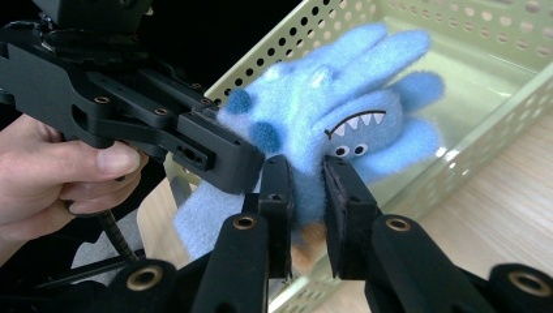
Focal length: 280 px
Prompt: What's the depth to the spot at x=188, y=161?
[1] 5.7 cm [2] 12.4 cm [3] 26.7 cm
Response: [2]

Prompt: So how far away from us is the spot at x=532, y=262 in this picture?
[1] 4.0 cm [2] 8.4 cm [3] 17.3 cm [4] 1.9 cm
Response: [3]

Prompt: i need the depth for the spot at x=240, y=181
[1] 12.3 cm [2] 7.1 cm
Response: [1]

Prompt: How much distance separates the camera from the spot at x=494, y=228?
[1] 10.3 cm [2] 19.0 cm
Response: [2]

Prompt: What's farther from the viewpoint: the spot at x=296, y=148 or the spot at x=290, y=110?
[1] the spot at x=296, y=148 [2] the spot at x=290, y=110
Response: [2]

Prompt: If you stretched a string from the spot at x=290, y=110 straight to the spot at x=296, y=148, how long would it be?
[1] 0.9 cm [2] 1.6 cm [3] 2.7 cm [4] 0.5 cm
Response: [3]

